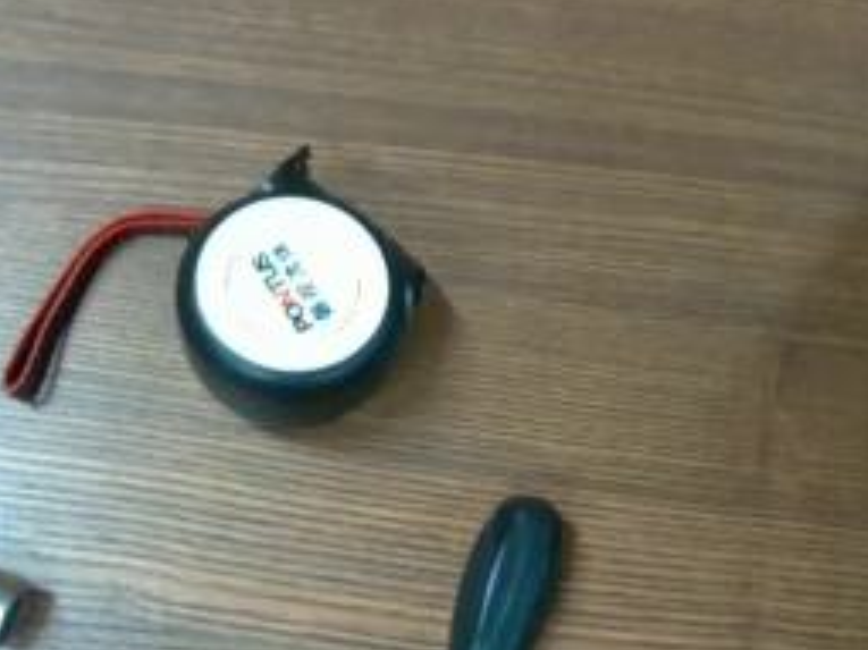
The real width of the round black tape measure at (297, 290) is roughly 5.3 centimeters.
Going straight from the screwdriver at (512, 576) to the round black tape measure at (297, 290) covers 8.5 centimeters.
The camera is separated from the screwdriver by 26.8 centimeters.
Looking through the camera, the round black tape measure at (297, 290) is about 25.6 centimeters away.
